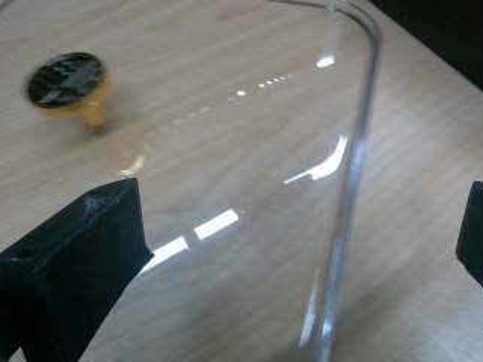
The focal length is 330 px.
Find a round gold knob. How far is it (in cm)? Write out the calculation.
Location: (68, 82)
Edges: (27, 81), (108, 92)
Size in the image = sqrt((108 - 27)^2 + (92 - 81)^2) = 82 px
True size: about 3.3 cm
Depth = focal length * true size / size in the image = 330 * 3.3 / 82 = 13.3 cm
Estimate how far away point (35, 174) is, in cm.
15.2
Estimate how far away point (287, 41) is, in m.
0.190
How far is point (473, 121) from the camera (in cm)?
15.7
